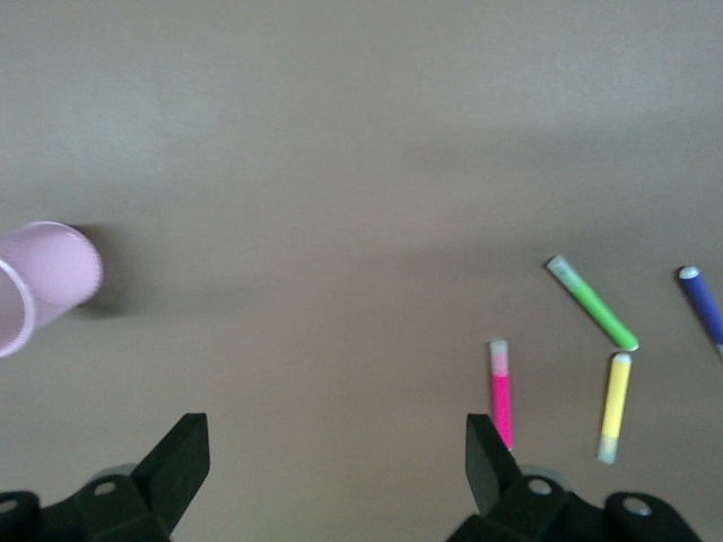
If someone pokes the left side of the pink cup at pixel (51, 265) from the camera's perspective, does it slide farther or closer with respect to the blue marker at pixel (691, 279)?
closer
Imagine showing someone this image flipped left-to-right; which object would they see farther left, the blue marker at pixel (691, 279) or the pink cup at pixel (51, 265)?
the blue marker
